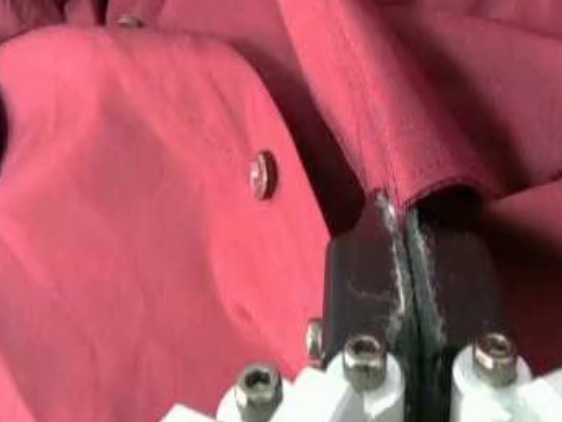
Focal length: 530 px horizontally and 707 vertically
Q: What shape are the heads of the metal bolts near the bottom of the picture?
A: The bolt heads are round, with a recessed socket in the middle.
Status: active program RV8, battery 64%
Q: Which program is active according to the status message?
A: The active program is RV8.
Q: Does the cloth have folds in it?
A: Yes, the cloth has several folds.
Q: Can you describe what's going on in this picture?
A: A gripper with dark fingertips and white parts reaches in from the bottom edge, with its tips at a fold of reddish-pink fabric. The fabric fills most of the view and looks like a garment with small, shiny buttons.
Q: Who is nearer to the camera, the red shirt seen at (121, 243) or the spot at (481, 92)?
A: spot at (481, 92)
Q: What distance is the spot at (522, 400) from the camera at in centimetres? No need to be exact. Number only.
A: 7
Q: How far does the spot at (510, 377) lie from the point of view of this shot in centimetres? No need to be exact. Number only.
A: 8
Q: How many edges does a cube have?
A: Twelve edges
